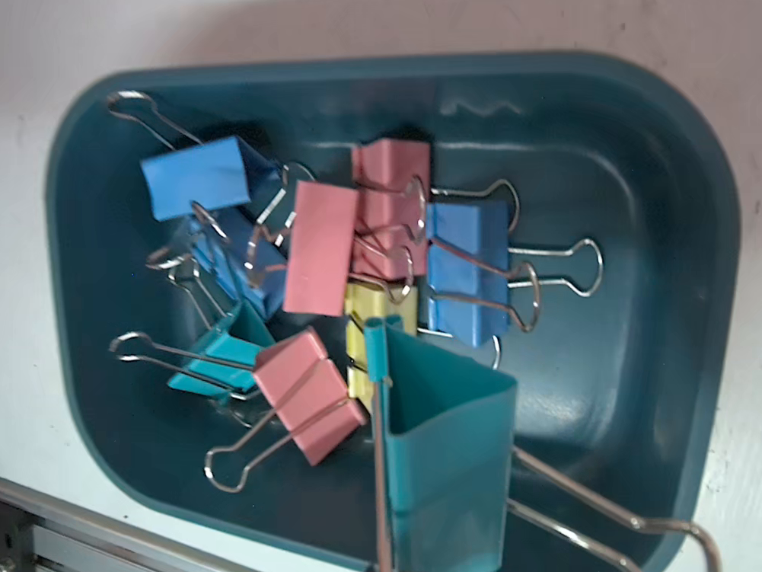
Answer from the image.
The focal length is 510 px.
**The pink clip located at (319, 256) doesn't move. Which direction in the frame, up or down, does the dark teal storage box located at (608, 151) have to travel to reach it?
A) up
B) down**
B

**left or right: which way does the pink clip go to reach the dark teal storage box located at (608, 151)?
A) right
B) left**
A

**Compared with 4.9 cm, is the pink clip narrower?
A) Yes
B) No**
A

